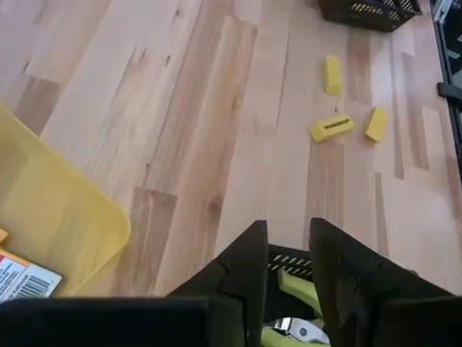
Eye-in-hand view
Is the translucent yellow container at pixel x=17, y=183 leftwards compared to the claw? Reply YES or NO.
YES.
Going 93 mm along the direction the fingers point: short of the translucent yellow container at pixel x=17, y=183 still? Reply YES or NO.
YES.
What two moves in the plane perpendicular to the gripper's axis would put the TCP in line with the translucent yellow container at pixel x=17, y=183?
217 mm left, then 39 mm down.
